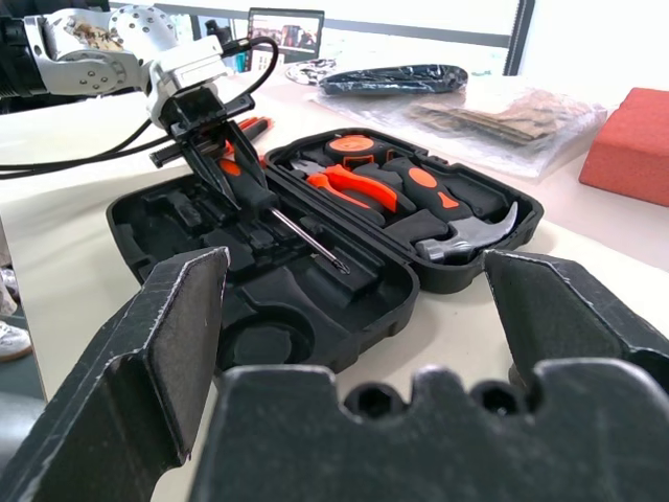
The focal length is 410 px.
Depth estimate for the spot at pixel (347, 358), please. Roughly is fine. approx. 0.22 m
From where the camera stands, is the steel shank near (306, 237) or the spot at pixel (631, 137) closer? the steel shank near (306, 237)
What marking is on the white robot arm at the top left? The white casing of the arm has small dark round dots on it.
the depth at the spot at pixel (484, 147)? Roughly is fine. approx. 0.50 m
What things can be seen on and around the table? In view are a black case of tools, a hammer, a screwdriver, orange-handled tools, a robot arm with a gripper, clear plastic bags, a red block and a screen.
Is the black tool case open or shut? The black tool case is open.
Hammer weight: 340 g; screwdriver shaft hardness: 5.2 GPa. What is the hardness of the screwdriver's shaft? The screwdriver's shaft has a hardness of 5.2 GPa.
